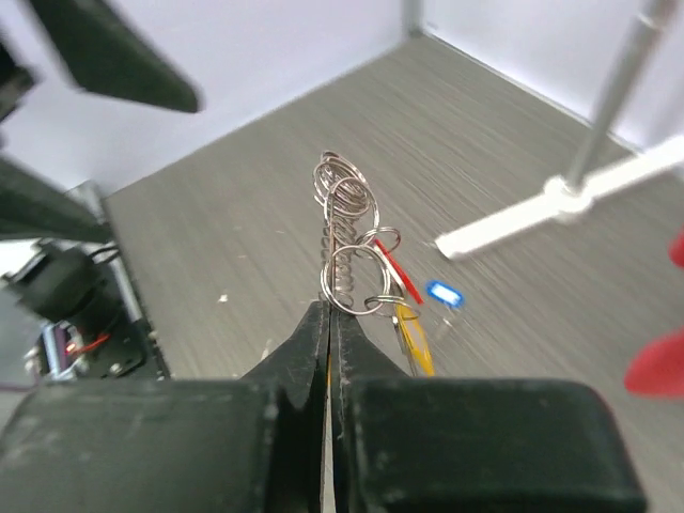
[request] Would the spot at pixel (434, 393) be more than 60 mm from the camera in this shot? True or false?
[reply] false
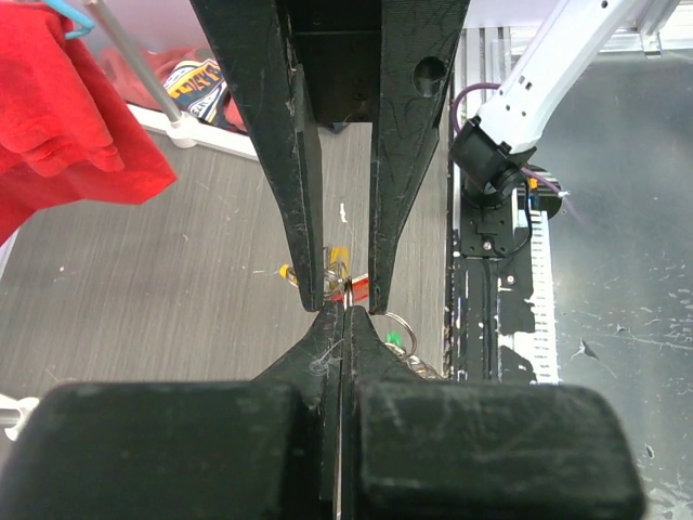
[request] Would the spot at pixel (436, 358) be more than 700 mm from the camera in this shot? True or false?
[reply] false
